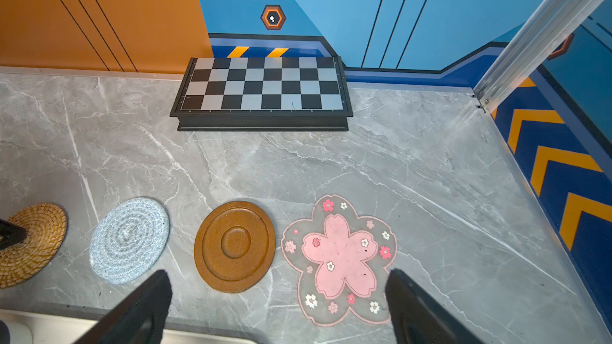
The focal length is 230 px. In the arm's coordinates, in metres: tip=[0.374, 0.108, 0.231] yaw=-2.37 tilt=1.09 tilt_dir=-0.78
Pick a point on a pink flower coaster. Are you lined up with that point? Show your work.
Pink flower coaster: at (338, 246)
Spot straight below the gripper: (282, 310)
Gap right in the image ≈ 0.078 m
Gap up in the image ≈ 0.067 m
Image right, in the arm's axes = (cos(yaw), sin(yaw)) = (cos(-2.37), sin(-2.37)) = (-0.717, -0.697)
Image up, in the arm's axes = (-sin(yaw), cos(yaw)) = (0.697, -0.717)
Move = gap right · image right + gap up · image up = 0.078 · (-0.717, -0.697) + 0.067 · (0.697, -0.717) = (-0.009, -0.102) m
Target = tip + move = (0.374, 0.108) + (-0.009, -0.102) = (0.365, 0.006) m
Length of the move = √((-0.009)² + (-0.102)²) = 0.102 m
Lined up (within 0.02 m)? 0.102 ≥ 0.02, so no
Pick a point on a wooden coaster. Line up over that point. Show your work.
Wooden coaster: at (234, 240)
Spot straight below the gripper: (282, 310)
Gap right in the image ≈ -0.064 m
Gap up in the image ≈ 0.076 m
Image right, in the arm's axes = (cos(yaw), sin(yaw)) = (cos(-2.37), sin(-2.37)) = (-0.717, -0.697)
Image up, in the arm's axes = (-sin(yaw), cos(yaw)) = (0.697, -0.717)
Move = gap right · image right + gap up · image up = -0.064 · (-0.717, -0.697) + 0.076 · (0.697, -0.717) = (0.099, -0.010) m
Target = tip + move = (0.374, 0.108) + (0.099, -0.010) = (0.473, 0.098) m
Length of the move = √(0.099² + (-0.010)²) = 0.100 m
Lined up before the move (within 0.02 m)? 0.100 ≥ 0.02, so no
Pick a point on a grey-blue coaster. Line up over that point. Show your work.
Grey-blue coaster: at (130, 238)
Spot straight below the gripper: (282, 310)
Gap right in the image ≈ -0.209 m
Gap up in the image ≈ 0.081 m
Image right, in the arm's axes = (cos(yaw), sin(yaw)) = (cos(-2.37), sin(-2.37)) = (-0.717, -0.697)
Image up, in the arm's axes = (-sin(yaw), cos(yaw)) = (0.697, -0.717)
Move = gap right · image right + gap up · image up = -0.209 · (-0.717, -0.697) + 0.081 · (0.697, -0.717) = (0.206, 0.088) m
Target = tip + move = (0.374, 0.108) + (0.206, 0.088) = (0.580, 0.196) m
Length of the move = √(0.206² + 0.088²) = 0.224 m
Lined up before the move (within 0.02 m)? 0.224 ≥ 0.02, so no
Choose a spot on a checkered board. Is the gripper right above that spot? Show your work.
Checkered board: at (236, 83)
Spot straight below the gripper: (282, 310)
Gap right in the image ≈ -0.079 m
Gap up in the image ≈ 0.339 m
Image right, in the arm's axes = (cos(yaw), sin(yaw)) = (cos(-2.37), sin(-2.37)) = (-0.717, -0.697)
Image up, in the arm's axes = (-sin(yaw), cos(yaw)) = (0.697, -0.717)
Move = gap right · image right + gap up · image up = -0.079 · (-0.717, -0.697) + 0.339 · (0.697, -0.717) = (0.293, -0.188) m
Target = tip + move = (0.374, 0.108) + (0.293, -0.188) = (0.667, -0.080) m
Length of the move = √(0.293² + (-0.188)²) = 0.348 m
Lined up (within 0.02 m)? 0.348 ≥ 0.02, so no
